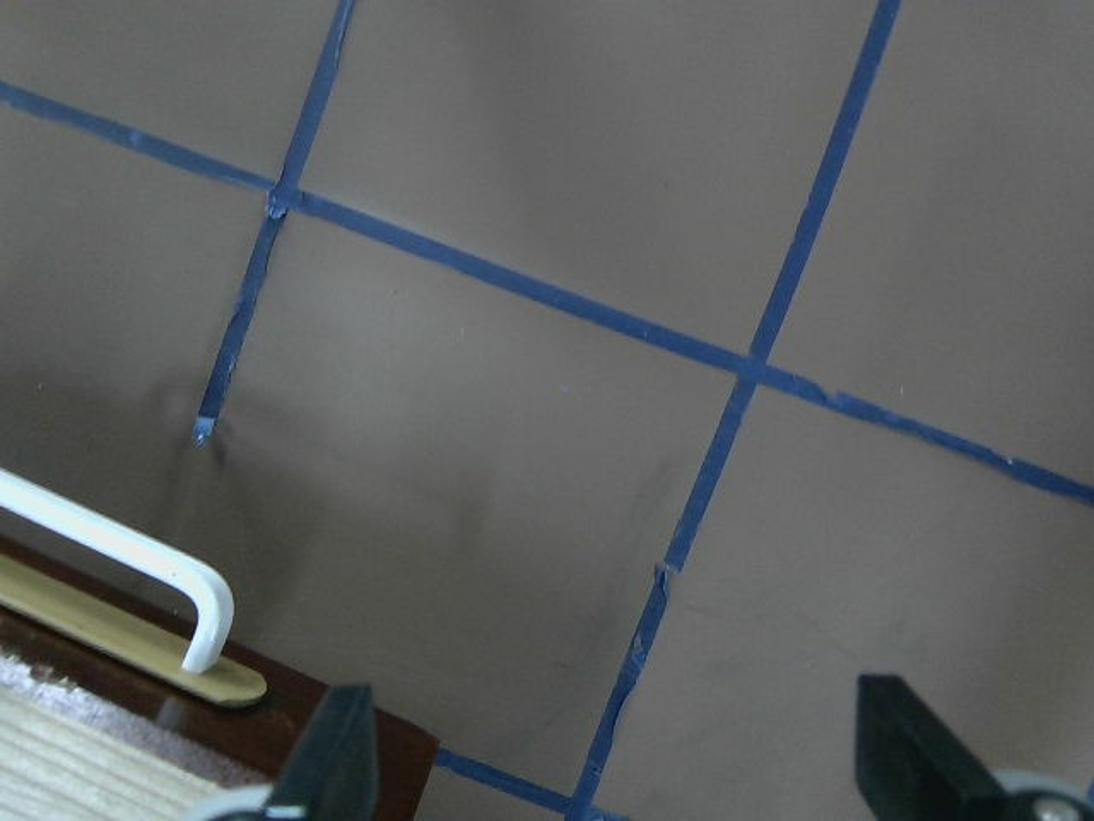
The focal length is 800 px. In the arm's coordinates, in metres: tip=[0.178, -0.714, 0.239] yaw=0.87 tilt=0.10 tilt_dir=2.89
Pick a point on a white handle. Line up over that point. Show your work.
White handle: pixel (192, 577)
Spot straight below the gripper: (596, 516)
Gap right in the image: about -0.135 m
Gap up in the image: about 0.004 m
Image right, in the arm's axes = (cos(yaw), sin(yaw)) = (cos(0.87), sin(0.87)) = (0.645, 0.764)
Image up, in the arm's axes = (-sin(yaw), cos(yaw)) = (-0.764, 0.645)
Move = gap right * image right + gap up * image up = -0.135 * (0.645, 0.764) + 0.004 * (-0.764, 0.645) = (-0.090, -0.101) m
Target = tip + move = (0.178, -0.714) + (-0.090, -0.101) = (0.088, -0.815) m
Length of the move = sqrt((-0.090)^2 + (-0.101)^2) = 0.135 m
Lined up already (within 0.02 m)? 0.135 >= 0.02, so no
